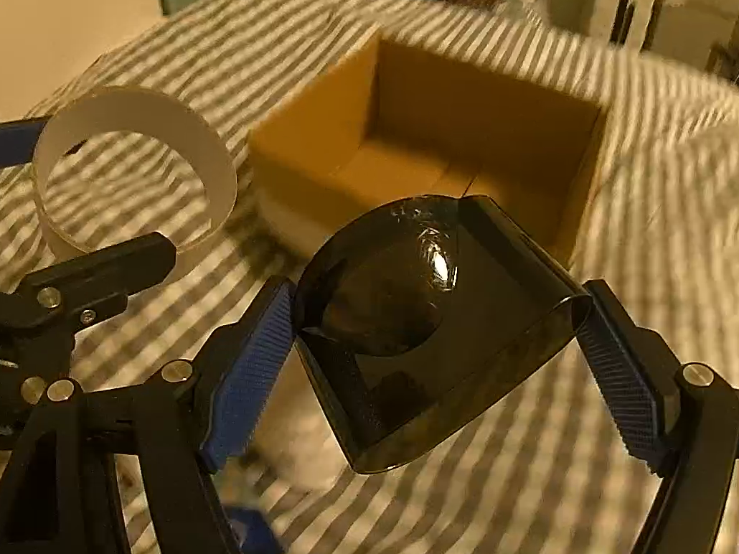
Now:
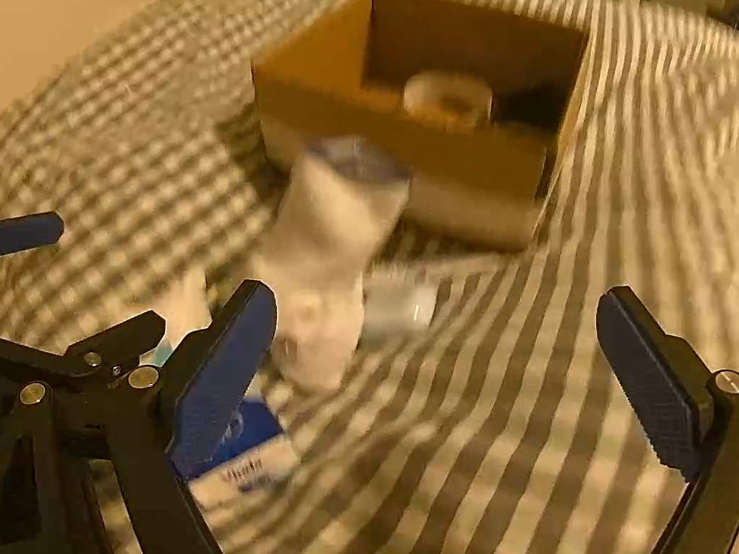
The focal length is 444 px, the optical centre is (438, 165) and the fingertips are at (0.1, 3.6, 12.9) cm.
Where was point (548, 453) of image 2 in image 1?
out of view
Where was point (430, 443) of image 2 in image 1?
out of view
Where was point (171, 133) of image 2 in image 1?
[159, 198]
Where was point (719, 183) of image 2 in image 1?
[724, 279]
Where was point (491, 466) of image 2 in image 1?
out of view
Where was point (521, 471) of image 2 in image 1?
out of view
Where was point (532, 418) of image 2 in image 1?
[520, 550]
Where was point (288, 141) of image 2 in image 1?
[283, 219]
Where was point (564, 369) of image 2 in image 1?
[554, 503]
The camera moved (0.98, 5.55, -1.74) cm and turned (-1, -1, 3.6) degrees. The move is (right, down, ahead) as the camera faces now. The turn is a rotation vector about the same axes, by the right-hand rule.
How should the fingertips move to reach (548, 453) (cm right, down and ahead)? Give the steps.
In image 1: out of view, so can't triangulate
Depth by eye ≈ 12.9 cm
Right of the camera ≈ 3.9 cm
Down from the camera ≈ 10.1 cm
Offset = (right, down, depth) - fingertips = (3.9, 10.1, 12.9) - (0.1, 3.6, 12.9) = (3.8, 6.5, 0.0) cm
Between the fingers? no
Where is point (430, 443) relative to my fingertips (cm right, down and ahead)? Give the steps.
In image 1: out of view, so can't triangulate
Depth by eye ≈ 15.1 cm
Right of the camera ≈ -0.3 cm
Down from the camera ≈ 11.0 cm
Offset = (right, down, depth) - fingertips = (-0.3, 11.0, 15.1) - (0.1, 3.6, 12.9) = (-0.4, 7.4, 2.2) cm
Between the fingers? no
